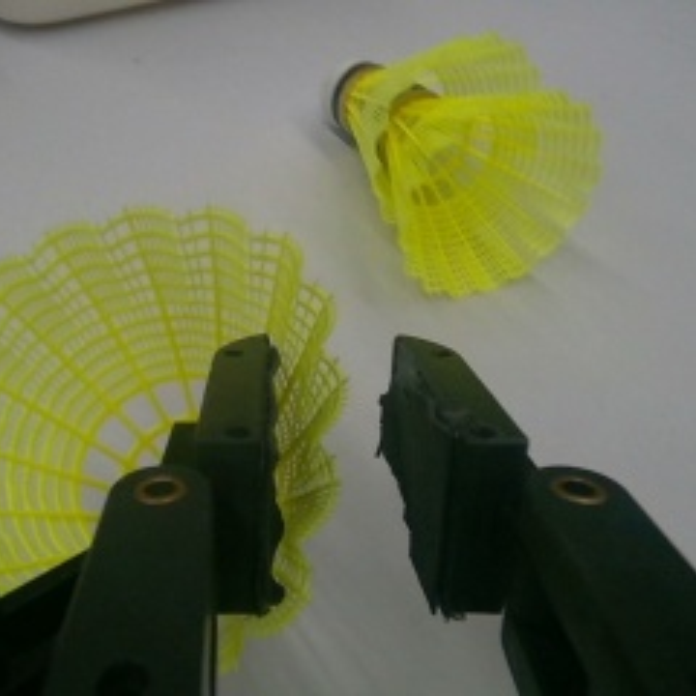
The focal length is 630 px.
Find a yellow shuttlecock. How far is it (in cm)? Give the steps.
Pixel: (477, 140)
Edge pixels: (429, 51), (532, 262)
Size in pixels = √((532 - 429)² + (262 - 51)²) = 235 px
Real size ≈ 7.5 cm
Depth = focal length · real size / size in pixels = 630 · 7.5 / 235 = 20.1 cm
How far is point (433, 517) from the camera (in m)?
0.08
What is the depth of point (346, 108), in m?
0.23
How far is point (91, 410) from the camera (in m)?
0.16
